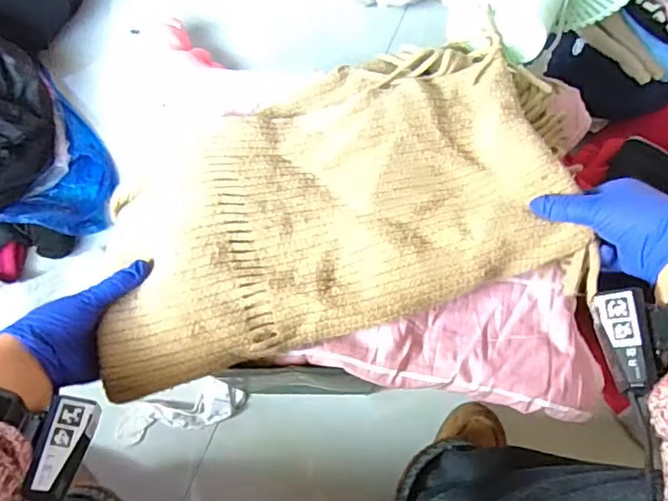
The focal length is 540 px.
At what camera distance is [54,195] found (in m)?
0.901

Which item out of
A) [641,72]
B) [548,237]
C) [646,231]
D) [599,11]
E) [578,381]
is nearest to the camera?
[646,231]

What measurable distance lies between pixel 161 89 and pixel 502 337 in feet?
2.313

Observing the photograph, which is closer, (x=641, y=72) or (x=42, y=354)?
(x=42, y=354)

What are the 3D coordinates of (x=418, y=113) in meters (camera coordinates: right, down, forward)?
(0.083, -0.135, 0.528)

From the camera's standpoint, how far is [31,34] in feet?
3.203

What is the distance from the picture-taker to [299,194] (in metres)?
0.515

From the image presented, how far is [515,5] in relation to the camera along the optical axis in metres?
0.571

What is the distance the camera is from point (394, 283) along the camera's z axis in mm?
471

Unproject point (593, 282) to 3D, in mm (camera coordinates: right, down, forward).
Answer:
(220, 27, 457)

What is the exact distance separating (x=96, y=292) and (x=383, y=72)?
36.6cm

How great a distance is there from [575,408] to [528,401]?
5.0 centimetres

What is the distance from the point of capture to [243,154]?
0.516m

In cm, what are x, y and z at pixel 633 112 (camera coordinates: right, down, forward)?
(48.9, -22.6, 87.7)

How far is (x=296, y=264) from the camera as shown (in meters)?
0.491

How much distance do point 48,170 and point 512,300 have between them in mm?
785

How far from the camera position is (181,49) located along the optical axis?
927 mm

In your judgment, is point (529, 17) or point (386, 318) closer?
point (386, 318)

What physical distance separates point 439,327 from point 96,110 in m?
0.778

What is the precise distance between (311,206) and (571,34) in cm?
62.9

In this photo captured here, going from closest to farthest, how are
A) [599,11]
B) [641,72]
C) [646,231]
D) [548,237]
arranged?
[646,231]
[548,237]
[599,11]
[641,72]

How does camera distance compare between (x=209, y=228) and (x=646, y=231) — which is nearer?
(x=646, y=231)

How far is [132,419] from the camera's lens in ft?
2.641
